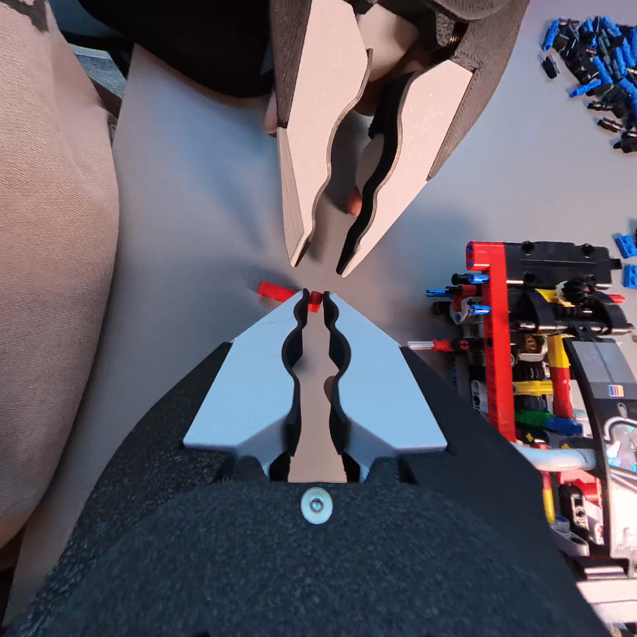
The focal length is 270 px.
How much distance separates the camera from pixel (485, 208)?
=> 18.9 cm
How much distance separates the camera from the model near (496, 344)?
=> 13.0 cm
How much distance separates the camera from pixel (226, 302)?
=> 16.9 cm
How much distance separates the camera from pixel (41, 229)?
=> 12.5 cm
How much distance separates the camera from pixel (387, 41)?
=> 11.3 cm
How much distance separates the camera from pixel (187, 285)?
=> 16.8 cm
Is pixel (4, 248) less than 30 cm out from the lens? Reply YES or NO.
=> YES
